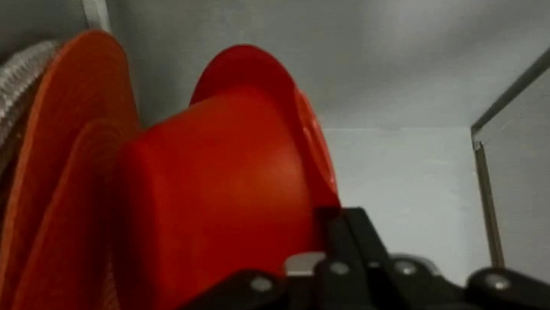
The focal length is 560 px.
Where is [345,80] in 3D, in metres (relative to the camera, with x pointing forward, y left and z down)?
(0.529, -0.065, -0.069)

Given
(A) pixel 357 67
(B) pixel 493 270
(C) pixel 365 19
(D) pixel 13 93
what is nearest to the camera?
(B) pixel 493 270

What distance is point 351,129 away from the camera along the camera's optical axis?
0.636 meters

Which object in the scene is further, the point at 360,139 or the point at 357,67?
the point at 360,139

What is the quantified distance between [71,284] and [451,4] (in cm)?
36.4

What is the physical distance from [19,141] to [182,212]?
5.1 cm

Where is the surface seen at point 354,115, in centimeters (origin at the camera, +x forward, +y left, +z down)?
(59.9, -8.4, -4.2)

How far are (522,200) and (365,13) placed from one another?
27.1 cm

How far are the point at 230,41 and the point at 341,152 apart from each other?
228 mm

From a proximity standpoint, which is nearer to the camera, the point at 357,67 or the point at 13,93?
the point at 13,93

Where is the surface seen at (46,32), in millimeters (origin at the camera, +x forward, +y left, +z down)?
(203, 84, -45)

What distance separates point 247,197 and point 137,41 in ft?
0.964

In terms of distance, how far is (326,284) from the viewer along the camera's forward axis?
0.392 feet

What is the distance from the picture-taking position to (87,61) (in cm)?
20.5

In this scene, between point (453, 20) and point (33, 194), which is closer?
point (33, 194)

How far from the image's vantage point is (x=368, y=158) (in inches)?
24.81

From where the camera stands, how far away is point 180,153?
17.9 centimetres

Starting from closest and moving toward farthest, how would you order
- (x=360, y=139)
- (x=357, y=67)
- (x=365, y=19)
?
1. (x=365, y=19)
2. (x=357, y=67)
3. (x=360, y=139)

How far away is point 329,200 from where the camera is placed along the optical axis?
0.560 feet

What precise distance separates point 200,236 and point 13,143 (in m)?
0.059

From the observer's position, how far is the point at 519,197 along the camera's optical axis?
0.575 m

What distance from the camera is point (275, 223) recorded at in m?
0.172

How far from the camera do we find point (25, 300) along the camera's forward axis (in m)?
0.127
